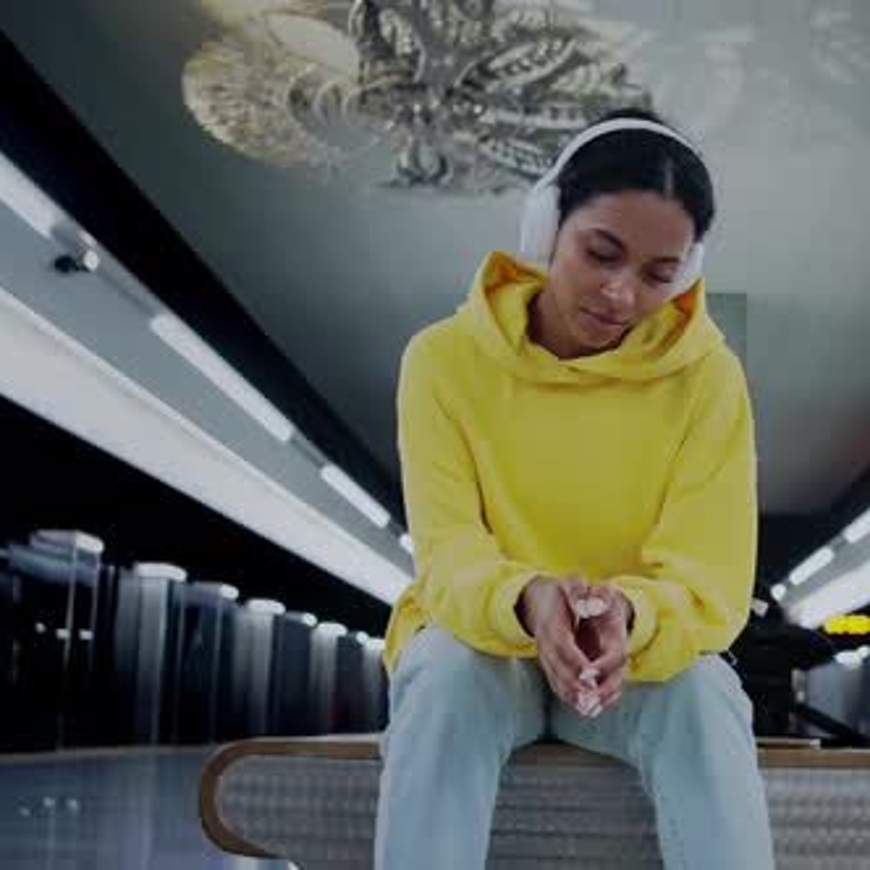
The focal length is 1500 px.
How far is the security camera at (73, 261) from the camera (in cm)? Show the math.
Edge pixels: (52, 264), (100, 260)
Actual size ≈ 28.8 cm
Size in pixels = √((100 − 52)² + (264 − 260)²) = 48 px
Distance from the camera = focal length × actual size / size in pixels = 1500 × 28.8 / 48 = 900.0 cm
